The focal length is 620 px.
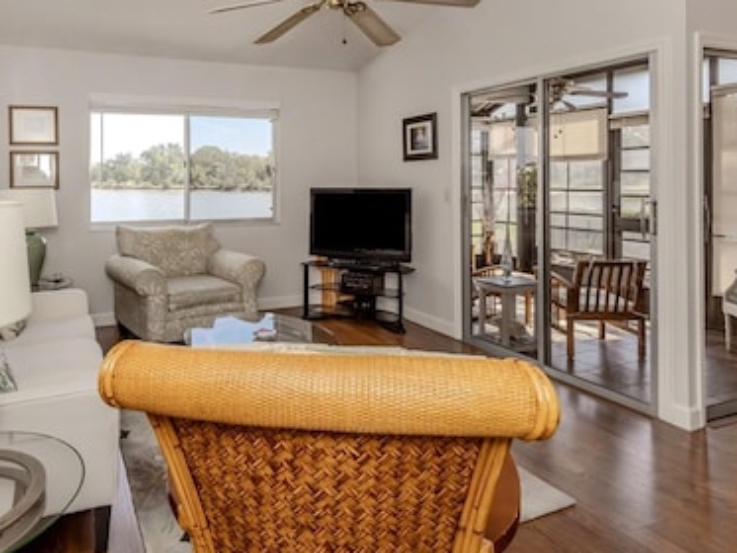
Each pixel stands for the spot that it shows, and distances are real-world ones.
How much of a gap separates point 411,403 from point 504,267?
3862 mm

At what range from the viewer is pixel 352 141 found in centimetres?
638

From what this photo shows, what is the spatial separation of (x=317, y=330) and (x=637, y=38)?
223 cm

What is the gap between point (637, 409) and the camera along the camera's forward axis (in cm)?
348

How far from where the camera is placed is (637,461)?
2.88 metres

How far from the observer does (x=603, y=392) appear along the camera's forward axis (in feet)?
12.2

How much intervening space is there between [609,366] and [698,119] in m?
1.49

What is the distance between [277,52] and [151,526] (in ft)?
14.8

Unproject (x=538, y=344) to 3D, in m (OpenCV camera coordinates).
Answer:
(1.09, 0.45, 4.25)

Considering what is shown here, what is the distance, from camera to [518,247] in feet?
14.3

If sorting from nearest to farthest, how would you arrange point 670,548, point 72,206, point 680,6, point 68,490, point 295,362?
1. point 295,362
2. point 68,490
3. point 670,548
4. point 680,6
5. point 72,206

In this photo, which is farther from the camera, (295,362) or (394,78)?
(394,78)

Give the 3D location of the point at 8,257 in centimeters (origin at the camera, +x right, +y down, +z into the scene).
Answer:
(-79, -4, 128)

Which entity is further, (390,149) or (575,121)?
(390,149)

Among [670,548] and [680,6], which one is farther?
[680,6]

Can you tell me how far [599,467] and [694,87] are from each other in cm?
183

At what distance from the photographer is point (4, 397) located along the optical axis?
178 centimetres

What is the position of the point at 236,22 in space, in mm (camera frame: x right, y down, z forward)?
(-1064, -2012, 4863)

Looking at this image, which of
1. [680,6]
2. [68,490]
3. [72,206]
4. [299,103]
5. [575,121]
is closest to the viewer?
[68,490]

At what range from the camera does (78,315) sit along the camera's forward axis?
3.52 meters

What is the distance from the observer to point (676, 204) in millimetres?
3243

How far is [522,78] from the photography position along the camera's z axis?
13.5ft

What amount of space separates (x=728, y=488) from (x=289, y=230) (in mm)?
4352
